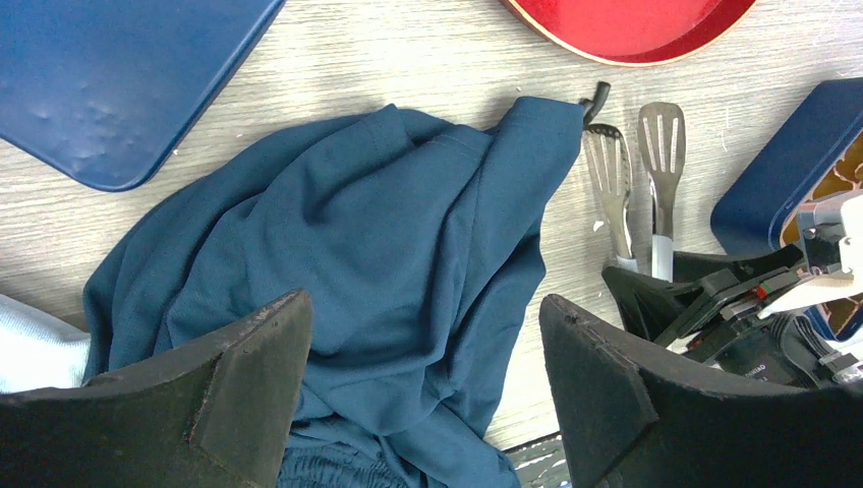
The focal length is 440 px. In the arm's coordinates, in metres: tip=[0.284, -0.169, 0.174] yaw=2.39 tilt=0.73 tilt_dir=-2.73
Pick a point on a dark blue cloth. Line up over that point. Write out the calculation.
Dark blue cloth: pixel (376, 208)
Where the gripper would land: (362, 240)
Gap right in the picture ≈ 0.010 m
Gap up in the picture ≈ 0.017 m
Picture right, in the arm's axes = (cos(yaw), sin(yaw)) = (cos(2.39), sin(2.39)) = (-0.731, 0.683)
Picture up, in the arm's axes = (-sin(yaw), cos(yaw)) = (-0.683, -0.731)
Move = gap right × picture right + gap up × picture up = 0.010 × (-0.731, 0.683) + 0.017 × (-0.683, -0.731) = (-0.019, -0.006) m
New position = tip + move = (0.284, -0.169) + (-0.019, -0.006) = (0.265, -0.175) m
Length of the move = √((-0.019)² + (-0.006)²) = 0.01992 m
Lined up to begin with (within 0.02 m)? 0.01992 < 0.02, so yes
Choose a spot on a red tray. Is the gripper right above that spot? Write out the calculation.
Red tray: pixel (627, 33)
Where the gripper would land: (362, 240)
Gap right in the picture ≈ 0.209 m
Gap up in the picture ≈ 0.137 m
Picture right, in the arm's axes = (cos(yaw), sin(yaw)) = (cos(2.39), sin(2.39)) = (-0.731, 0.683)
Picture up, in the arm's axes = (-sin(yaw), cos(yaw)) = (-0.683, -0.731)
Move = gap right × picture right + gap up × picture up = 0.209 × (-0.731, 0.683) + 0.137 × (-0.683, -0.731) = (-0.246, 0.043) m
New position = tip + move = (0.284, -0.169) + (-0.246, 0.043) = (0.038, -0.126) m
Length of the move = √((-0.246)² + 0.043²) = 0.250 m
Lined up (within 0.02 m)? 0.250 ≥ 0.02, so no
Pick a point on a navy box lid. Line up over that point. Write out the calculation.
Navy box lid: pixel (118, 68)
Where the gripper would land: (362, 240)
Gap right in the picture ≈ -0.118 m
Gap up in the picture ≈ 0.091 m
Picture right, in the arm's axes = (cos(yaw), sin(yaw)) = (cos(2.39), sin(2.39)) = (-0.731, 0.683)
Picture up, in the arm's axes = (-sin(yaw), cos(yaw)) = (-0.683, -0.731)
Move = gap right × picture right + gap up × picture up = -0.118 × (-0.731, 0.683) + 0.091 × (-0.683, -0.731) = (0.024, -0.147) m
New position = tip + move = (0.284, -0.169) + (0.024, -0.147) = (0.308, -0.316) m
Length of the move = √(0.024² + (-0.147)²) = 0.149 m
Lined up to begin with (within 0.02 m)? 0.149 ≥ 0.02, so no
